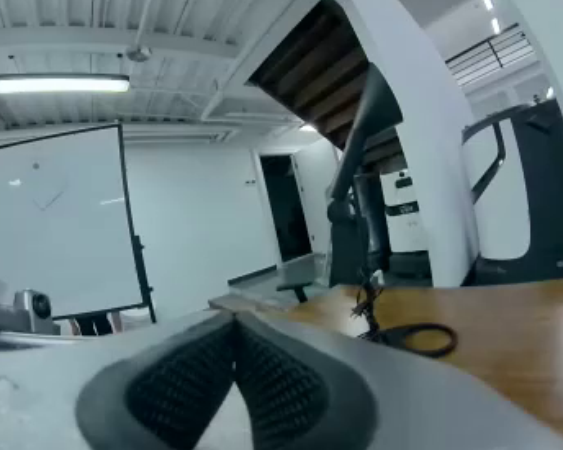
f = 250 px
In three-dimensional space, how far apart are the point at (455, 95) and the point at (148, 74)? Roughly is fine. Say it as you would aloud. Answer: thirteen feet
Less than 10 feet between the lens and the point at (203, 23)? Answer: yes
Can you tell how far the point at (288, 159) is from the camera? Roughly is fine. Say it as you would aloud. Answer: fifteen feet
Of the point at (148, 74) and the point at (179, 264), is the latter farther from the camera? Answer: yes
Is the point at (36, 131) nearer to the point the photo was taken from than the point at (205, 149)? Answer: yes
What is the Euclidean distance between the point at (203, 23) and the point at (36, 131)? Roughly is fine. Say it as you would aloud. Answer: eight feet
From the camera, how far is the point at (455, 95)? Roughly is fine. Say it as you would aloud. Answer: ten feet
